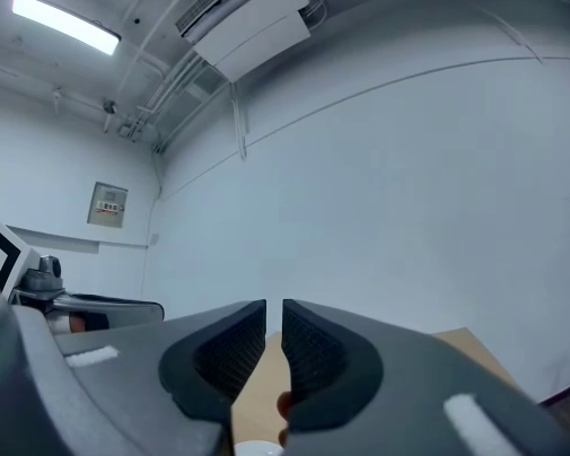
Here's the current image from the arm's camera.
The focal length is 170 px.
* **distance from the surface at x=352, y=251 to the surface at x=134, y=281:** 240 centimeters
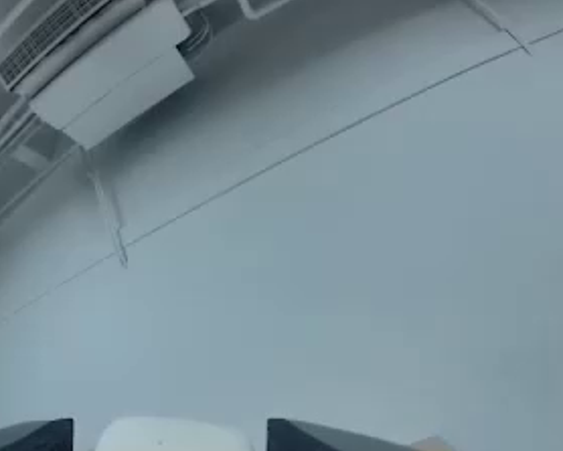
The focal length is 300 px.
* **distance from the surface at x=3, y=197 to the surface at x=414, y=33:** 297 centimeters
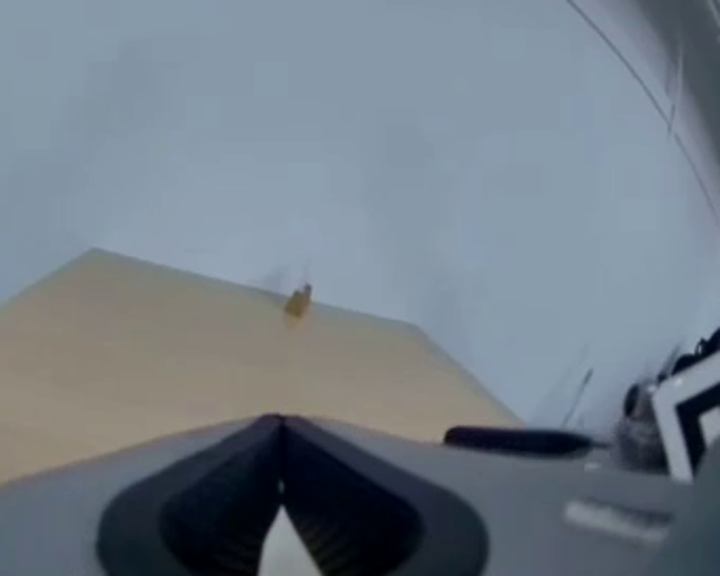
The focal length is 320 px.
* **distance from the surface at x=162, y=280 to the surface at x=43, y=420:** 44 centimeters
